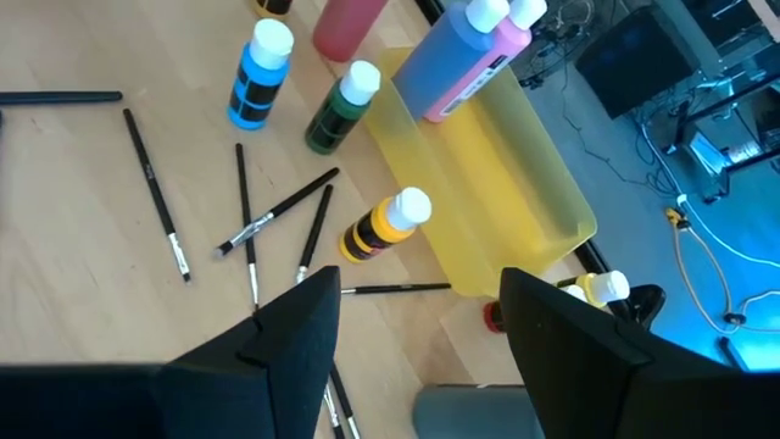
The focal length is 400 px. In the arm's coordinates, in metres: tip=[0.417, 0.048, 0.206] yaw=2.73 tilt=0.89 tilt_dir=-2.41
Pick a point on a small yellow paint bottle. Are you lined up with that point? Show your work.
Small yellow paint bottle: pixel (385, 226)
Where the gripper would land if it went straight down: (264, 352)
Offset right in the picture ≈ 0.062 m
Offset up in the picture ≈ 0.086 m
Picture right, in the arm's axes = (cos(yaw), sin(yaw)) = (cos(2.73), sin(2.73)) = (-0.916, 0.400)
Picture up, in the arm's axes = (-sin(yaw), cos(yaw)) = (-0.400, -0.916)
Move = offset right · picture right + offset up · picture up = 0.062 · (-0.916, 0.400) + 0.086 · (-0.400, -0.916) = (-0.091, -0.054) m
Target = tip + move = (0.417, 0.048) + (-0.091, -0.054) = (0.326, -0.006) m
Distance to move = √((-0.091)² + (-0.054)²) = 0.106 m
Lined up (within 0.02 m)? 0.106 ≥ 0.02, so no
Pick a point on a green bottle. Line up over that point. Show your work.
Green bottle: pixel (354, 90)
Where the gripper would land if it went straight down: (264, 352)
Offset right in the picture ≈ 0.025 m
Offset up in the picture ≈ 0.183 m
Picture right, in the arm's axes = (cos(yaw), sin(yaw)) = (cos(2.73), sin(2.73)) = (-0.916, 0.400)
Picture up, in the arm's axes = (-sin(yaw), cos(yaw)) = (-0.400, -0.916)
Move = offset right · picture right + offset up · picture up = 0.025 · (-0.916, 0.400) + 0.183 · (-0.400, -0.916) = (-0.096, -0.158) m
Target = tip + move = (0.417, 0.048) + (-0.096, -0.158) = (0.321, -0.110) m
Distance to move = √((-0.096)² + (-0.158)²) = 0.185 m
Lined up before moving (within 0.02 m)? 0.185 ≥ 0.02, so no
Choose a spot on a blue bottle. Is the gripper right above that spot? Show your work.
Blue bottle: pixel (263, 66)
Where the gripper would land if it went straight down: (264, 352)
Offset right in the picture ≈ -0.041 m
Offset up in the picture ≈ 0.185 m
Picture right, in the arm's axes = (cos(yaw), sin(yaw)) = (cos(2.73), sin(2.73)) = (-0.916, 0.400)
Picture up, in the arm's axes = (-sin(yaw), cos(yaw)) = (-0.400, -0.916)
Move = offset right · picture right + offset up · picture up = -0.041 · (-0.916, 0.400) + 0.185 · (-0.400, -0.916) = (-0.036, -0.186) m
Target = tip + move = (0.417, 0.048) + (-0.036, -0.186) = (0.381, -0.138) m
Distance to move = √((-0.036)² + (-0.186)²) = 0.189 m
Lined up (within 0.02 m)? 0.189 ≥ 0.02, so no
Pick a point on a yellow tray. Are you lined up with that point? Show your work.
Yellow tray: pixel (513, 220)
Where the gripper would land if it went straight down: (264, 352)
Offset right in the picture ≈ 0.274 m
Offset up in the picture ≈ 0.165 m
Picture right, in the arm's axes = (cos(yaw), sin(yaw)) = (cos(2.73), sin(2.73)) = (-0.916, 0.400)
Picture up, in the arm's axes = (-sin(yaw), cos(yaw)) = (-0.400, -0.916)
Move = offset right · picture right + offset up · picture up = 0.274 · (-0.916, 0.400) + 0.165 · (-0.400, -0.916) = (-0.317, -0.042) m
Target = tip + move = (0.417, 0.048) + (-0.317, -0.042) = (0.100, 0.006) m
Distance to move = √((-0.317)² + (-0.042)²) = 0.320 m
Lined up (within 0.02 m)? 0.320 ≥ 0.02, so no
